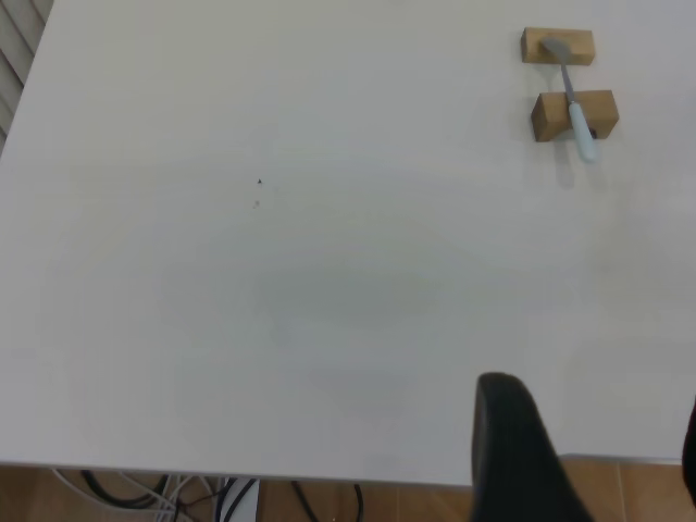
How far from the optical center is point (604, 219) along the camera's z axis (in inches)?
21.49

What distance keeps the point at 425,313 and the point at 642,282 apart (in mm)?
171

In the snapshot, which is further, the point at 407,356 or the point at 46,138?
the point at 46,138

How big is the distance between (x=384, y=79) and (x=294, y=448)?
338mm

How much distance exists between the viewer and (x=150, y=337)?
49.8cm

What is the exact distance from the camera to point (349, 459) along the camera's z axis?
0.461 metres

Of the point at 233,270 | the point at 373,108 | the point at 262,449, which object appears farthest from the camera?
the point at 373,108

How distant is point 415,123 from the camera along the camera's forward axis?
1.927 ft

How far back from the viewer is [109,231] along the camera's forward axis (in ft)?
1.762

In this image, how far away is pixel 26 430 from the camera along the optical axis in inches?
18.41

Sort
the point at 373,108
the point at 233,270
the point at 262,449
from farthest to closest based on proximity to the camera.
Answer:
1. the point at 373,108
2. the point at 233,270
3. the point at 262,449

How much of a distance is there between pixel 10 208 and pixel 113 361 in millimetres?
166

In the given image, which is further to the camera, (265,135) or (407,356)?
(265,135)

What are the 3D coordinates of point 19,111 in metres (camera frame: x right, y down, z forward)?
(-0.294, -0.138, 0.589)

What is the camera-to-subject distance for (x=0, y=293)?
512 mm

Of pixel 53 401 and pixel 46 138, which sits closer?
pixel 53 401

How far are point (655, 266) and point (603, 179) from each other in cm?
8.6

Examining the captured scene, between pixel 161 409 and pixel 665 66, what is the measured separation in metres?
0.528

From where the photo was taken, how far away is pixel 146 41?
625 millimetres

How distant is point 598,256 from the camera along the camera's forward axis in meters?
0.531

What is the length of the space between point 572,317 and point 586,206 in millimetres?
102

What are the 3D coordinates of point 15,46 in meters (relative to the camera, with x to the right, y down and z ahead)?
(-0.360, -0.237, 0.713)

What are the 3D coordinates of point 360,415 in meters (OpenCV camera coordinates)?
(0.004, 0.105, 0.473)
